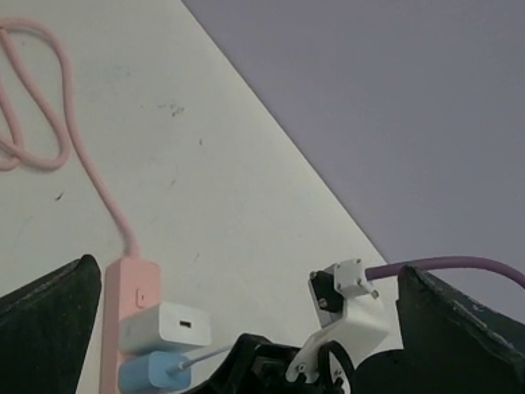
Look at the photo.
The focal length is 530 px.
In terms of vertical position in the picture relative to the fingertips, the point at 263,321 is further down.
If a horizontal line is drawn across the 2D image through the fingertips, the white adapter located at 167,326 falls below it.
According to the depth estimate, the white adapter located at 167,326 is 41.5 centimetres from the camera.
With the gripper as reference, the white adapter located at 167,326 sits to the left.
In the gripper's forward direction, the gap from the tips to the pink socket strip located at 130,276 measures 17.6 centimetres.
